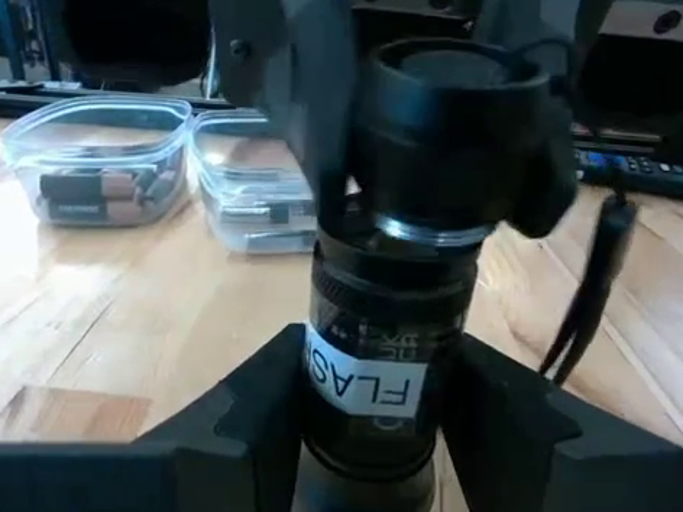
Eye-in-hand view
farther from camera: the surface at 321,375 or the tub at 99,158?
tub at 99,158
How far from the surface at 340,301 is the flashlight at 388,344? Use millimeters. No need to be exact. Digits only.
10
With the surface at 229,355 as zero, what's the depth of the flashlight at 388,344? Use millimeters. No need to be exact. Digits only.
-109
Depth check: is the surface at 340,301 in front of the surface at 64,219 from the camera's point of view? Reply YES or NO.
YES
